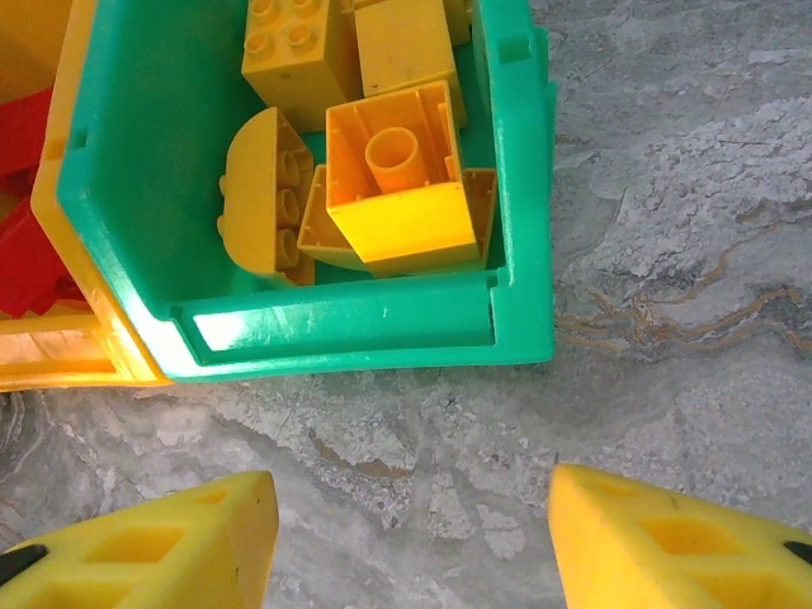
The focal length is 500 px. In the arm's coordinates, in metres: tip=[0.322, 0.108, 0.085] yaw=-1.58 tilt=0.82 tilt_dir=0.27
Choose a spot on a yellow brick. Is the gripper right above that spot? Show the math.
Yellow brick: pixel (404, 41)
Where the gripper would land: (475, 485)
Offset right in the image ≈ -0.008 m
Offset up in the image ≈ 0.142 m
Image right, in the arm's axes = (cos(yaw), sin(yaw)) = (cos(-1.58), sin(-1.58)) = (-0.009, -1.000)
Image up, in the arm's axes = (-sin(yaw), cos(yaw)) = (1.000, -0.009)
Move = offset right · image right + offset up · image up = -0.008 · (-0.009, -1.000) + 0.142 · (1.000, -0.009) = (0.142, 0.007) m
New position = tip + move = (0.322, 0.108) + (0.142, 0.007) = (0.464, 0.115) m
Distance to move = √(0.142² + 0.007²) = 0.142 m
Lined up (within 0.02 m)? 0.142 ≥ 0.02, so no
